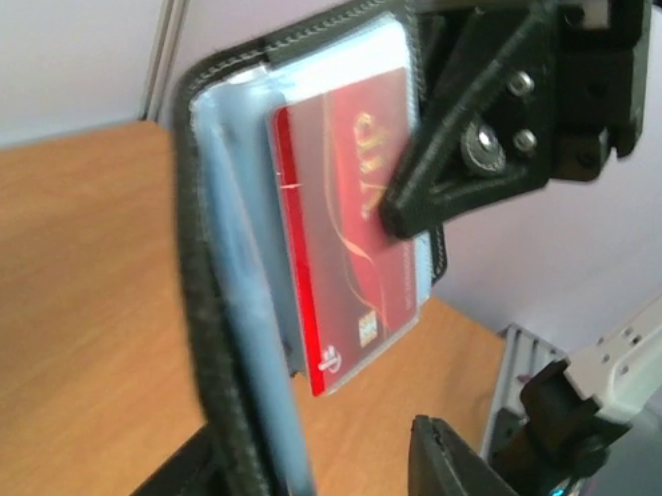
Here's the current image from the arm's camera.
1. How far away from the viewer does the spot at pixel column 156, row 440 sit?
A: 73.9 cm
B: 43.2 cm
B
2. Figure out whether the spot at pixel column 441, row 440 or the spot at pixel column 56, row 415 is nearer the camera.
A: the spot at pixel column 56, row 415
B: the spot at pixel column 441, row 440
B
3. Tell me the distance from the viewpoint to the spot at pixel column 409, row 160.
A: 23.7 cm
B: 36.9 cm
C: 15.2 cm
C
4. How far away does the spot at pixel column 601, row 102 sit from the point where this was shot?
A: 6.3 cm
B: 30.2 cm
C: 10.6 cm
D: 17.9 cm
D
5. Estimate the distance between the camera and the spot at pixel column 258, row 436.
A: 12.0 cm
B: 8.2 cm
B
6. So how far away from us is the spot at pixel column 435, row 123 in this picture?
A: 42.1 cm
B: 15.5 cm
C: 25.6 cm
B
